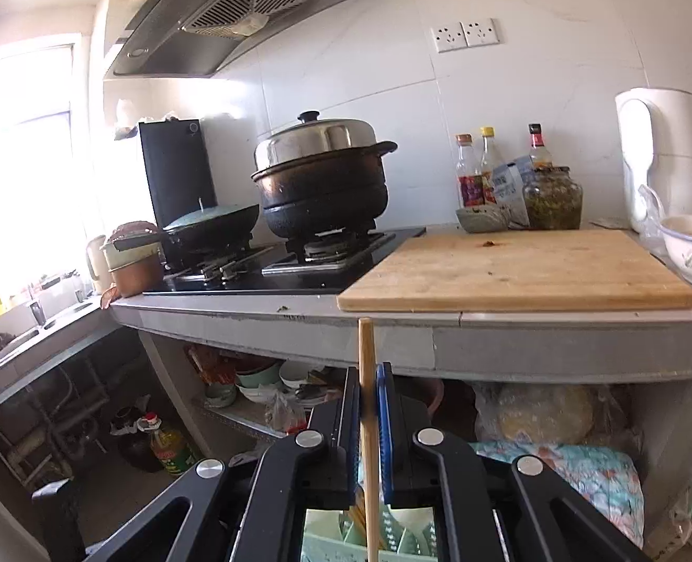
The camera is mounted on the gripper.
closer to viewer point (x=198, y=100) vs the gas stove at (x=286, y=266)	gas stove at (x=286, y=266)
the grey counter at (x=579, y=344) depth (meters)	0.26
depth to point (x=198, y=196) (meters)	1.20
the single long chopstick at (x=366, y=349) z-depth (meters)	0.12
the single long chopstick at (x=366, y=349)–the grey counter at (x=579, y=344) distance (meters)	0.27
depth to point (x=236, y=213) (meters)	0.84
